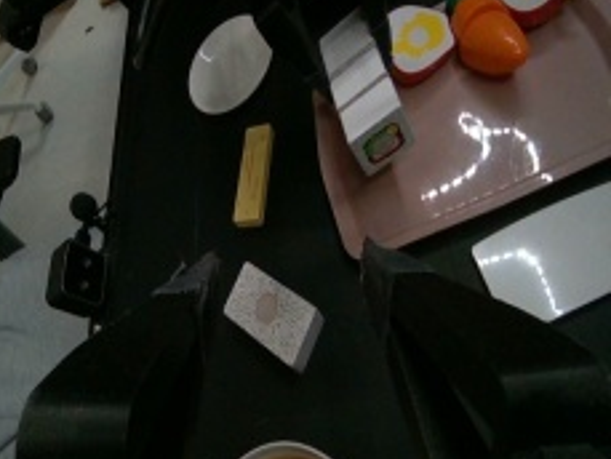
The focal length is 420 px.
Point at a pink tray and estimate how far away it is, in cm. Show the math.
Pixel: (481, 145)
Endpoints: (449, 64), (517, 197)
Apparent size = √((517 − 449)² + (197 − 64)²) = 149 px
Real size ≈ 10.7 cm
Distance from the camera = focal length × real size ÷ apparent size = 420 × 10.7 ÷ 149 = 30.2 cm
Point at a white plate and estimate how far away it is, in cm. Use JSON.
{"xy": [553, 262], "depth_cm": 27.1}
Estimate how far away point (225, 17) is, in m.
0.518
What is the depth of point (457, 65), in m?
0.349
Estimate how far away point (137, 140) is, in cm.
50.0
